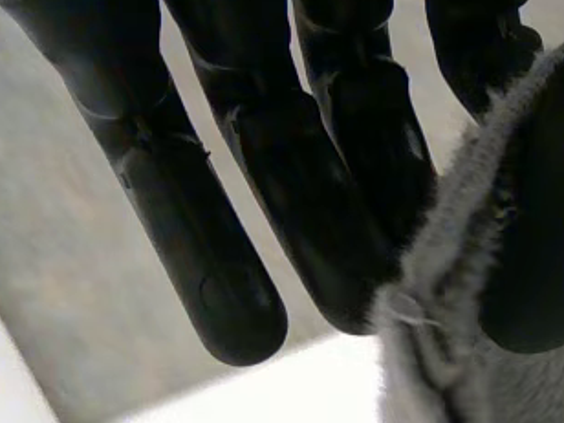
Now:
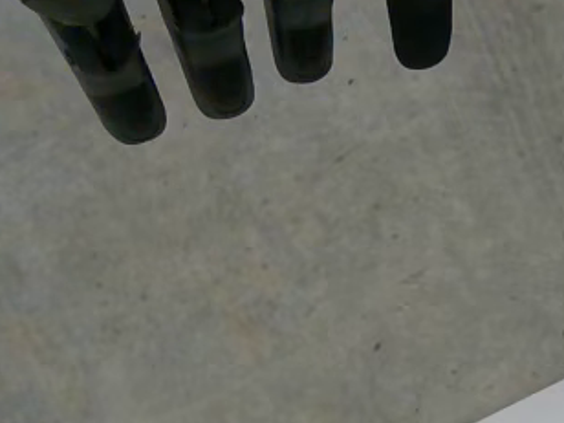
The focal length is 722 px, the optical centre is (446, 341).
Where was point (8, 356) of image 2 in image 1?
[45, 184]
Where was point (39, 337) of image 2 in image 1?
[74, 169]
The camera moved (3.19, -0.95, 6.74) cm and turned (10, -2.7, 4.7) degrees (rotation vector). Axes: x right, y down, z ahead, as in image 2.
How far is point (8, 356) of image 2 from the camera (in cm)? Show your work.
Same point in image 1: (45, 184)
Lens distortion: small
Corrected for the turn = (45, 184) rotated by (-10, 2.7, -4.7) degrees = (89, 345)
Shift in x = 89 - 8 = 81 px
Pixels from centre = 89 - 446 = -357 px
Depth = (focal length * move right - pixels from centre * move ahead) / shift = (722 * 3.19 - (-357) * 6.74) / 81 = (2303.18 - (-2406.18)) / 81 = 4709.36 / 81 = 58.1 cm
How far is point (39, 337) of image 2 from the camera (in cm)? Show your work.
Same point in image 1: (74, 169)
Lens distortion: small
Corrected for the turn = (74, 169) rotated by (-10, 2.7, -4.7) degrees = (116, 328)
Shift in x = 116 - 39 = 77 px
Pixels from centre = 116 - 446 = -330 px
Depth = (focal length * move right - pixels from centre * move ahead) / shift = (722 * 3.19 - (-330) * 6.74) / 77 = (2303.18 - (-2224.2)) / 77 = 4527.38 / 77 = 58.8 cm
